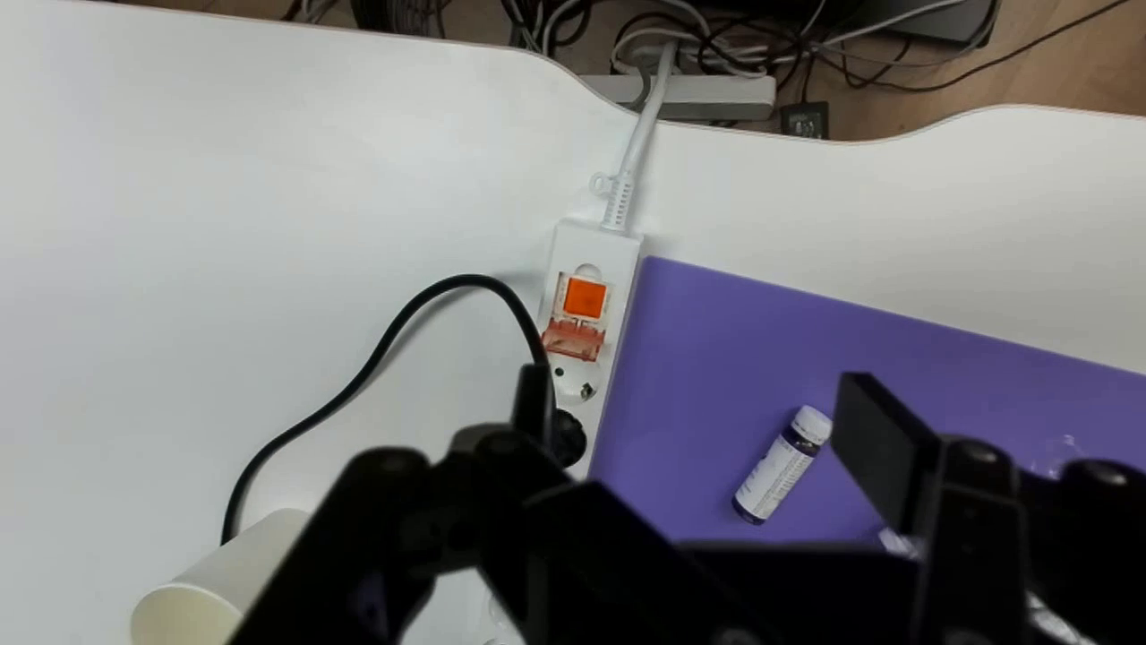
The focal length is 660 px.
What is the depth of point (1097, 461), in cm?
11.4
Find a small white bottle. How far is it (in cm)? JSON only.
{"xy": [790, 455], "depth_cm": 39.2}
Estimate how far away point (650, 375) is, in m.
0.416
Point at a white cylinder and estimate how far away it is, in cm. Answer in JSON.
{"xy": [189, 612], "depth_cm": 39.5}
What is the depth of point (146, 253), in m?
0.446
